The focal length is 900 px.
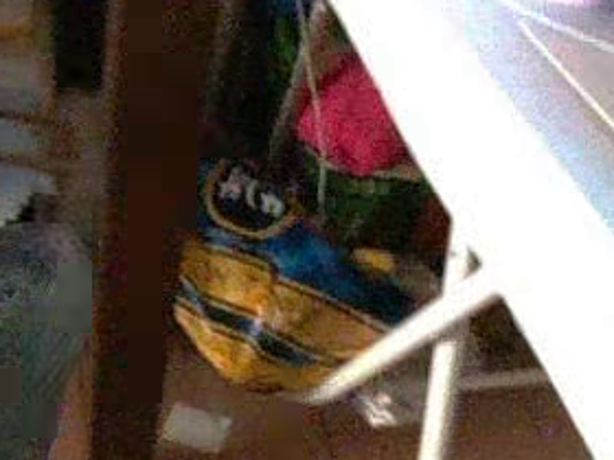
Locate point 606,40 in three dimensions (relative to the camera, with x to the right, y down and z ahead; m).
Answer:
(0.095, -0.060, 0.281)

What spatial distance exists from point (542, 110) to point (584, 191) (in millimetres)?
37

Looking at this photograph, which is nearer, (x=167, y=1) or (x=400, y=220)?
(x=167, y=1)

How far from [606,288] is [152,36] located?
0.37 metres

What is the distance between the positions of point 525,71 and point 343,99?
687 millimetres

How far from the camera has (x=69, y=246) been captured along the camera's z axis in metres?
0.10

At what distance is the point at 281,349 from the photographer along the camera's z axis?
890mm

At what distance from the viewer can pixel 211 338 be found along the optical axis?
91.5 centimetres

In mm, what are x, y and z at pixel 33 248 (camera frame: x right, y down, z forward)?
(-27, 2, 88)

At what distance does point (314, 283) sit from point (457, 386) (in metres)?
0.22

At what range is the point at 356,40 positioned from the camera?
33.1cm

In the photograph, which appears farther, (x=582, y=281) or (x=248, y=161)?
(x=248, y=161)

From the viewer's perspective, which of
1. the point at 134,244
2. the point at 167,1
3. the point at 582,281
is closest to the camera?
the point at 582,281

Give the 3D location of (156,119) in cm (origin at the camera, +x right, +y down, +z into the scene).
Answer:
(-9.3, -6.8, 55.0)

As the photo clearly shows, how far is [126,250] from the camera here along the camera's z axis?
0.62 m

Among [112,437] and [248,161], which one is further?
[248,161]

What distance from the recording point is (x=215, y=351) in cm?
91.7

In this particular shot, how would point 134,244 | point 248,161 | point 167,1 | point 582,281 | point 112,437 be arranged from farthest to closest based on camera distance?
point 248,161
point 112,437
point 134,244
point 167,1
point 582,281

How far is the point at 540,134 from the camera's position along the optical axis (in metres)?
0.23

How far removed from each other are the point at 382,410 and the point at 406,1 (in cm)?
63.2

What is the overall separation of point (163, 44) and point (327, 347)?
44.3 cm

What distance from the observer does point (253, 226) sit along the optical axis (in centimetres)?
92.9

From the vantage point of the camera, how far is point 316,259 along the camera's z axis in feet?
2.98
